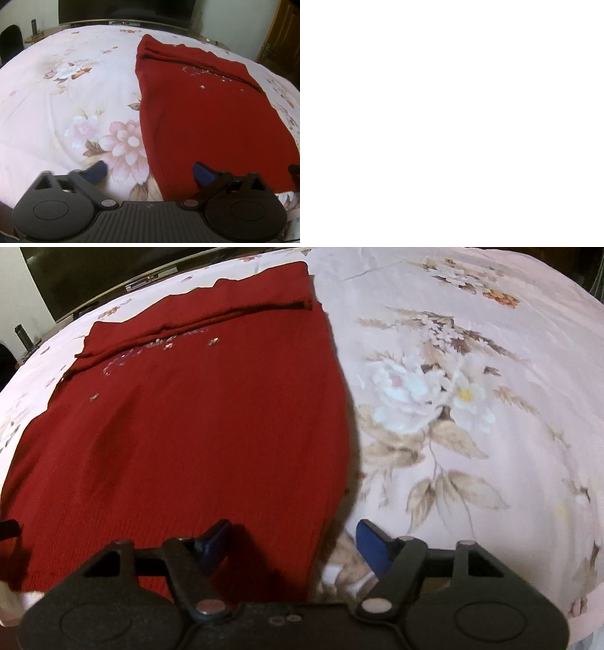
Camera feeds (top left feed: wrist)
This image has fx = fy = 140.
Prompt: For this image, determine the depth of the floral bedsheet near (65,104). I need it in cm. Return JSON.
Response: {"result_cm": 18.8}

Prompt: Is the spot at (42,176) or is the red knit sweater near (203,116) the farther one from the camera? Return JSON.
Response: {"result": "red knit sweater near (203,116)"}

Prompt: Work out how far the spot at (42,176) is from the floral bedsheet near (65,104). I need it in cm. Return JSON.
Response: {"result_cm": 14.5}

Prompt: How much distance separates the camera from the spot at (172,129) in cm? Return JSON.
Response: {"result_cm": 18.5}

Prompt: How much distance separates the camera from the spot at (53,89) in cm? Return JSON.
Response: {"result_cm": 20.4}

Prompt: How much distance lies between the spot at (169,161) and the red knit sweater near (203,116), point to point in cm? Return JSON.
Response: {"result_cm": 10.2}

